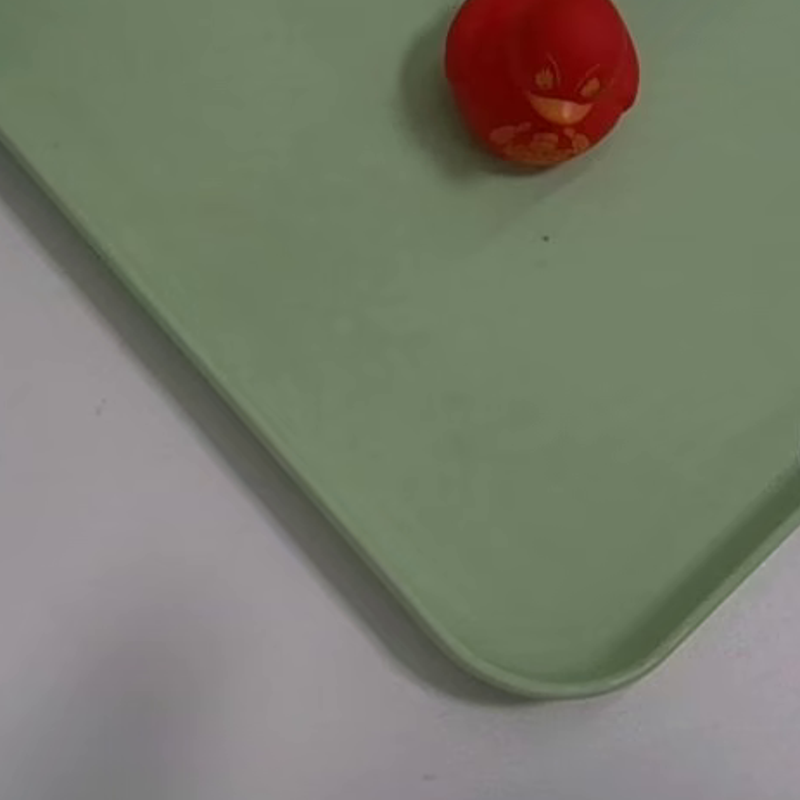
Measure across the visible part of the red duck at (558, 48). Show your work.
Actual size ≈ 4.0 cm
Endpoints: (456, 99), (622, 17)
Size in pixels = sqrt((622 - 456)^2 + (99 - 17)^2) = 185 px
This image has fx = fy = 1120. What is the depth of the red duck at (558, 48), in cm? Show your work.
Depth = focal length * actual size / size in pixels = 1120 * 4.0 / 185 = 24.2 cm
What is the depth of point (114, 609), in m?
0.236
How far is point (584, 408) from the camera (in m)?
0.258
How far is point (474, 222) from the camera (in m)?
0.269
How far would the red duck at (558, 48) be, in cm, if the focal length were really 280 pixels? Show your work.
Depth = focal length * actual size / size in pixels = 280 * 4.0 / 185 = 6.1 cm
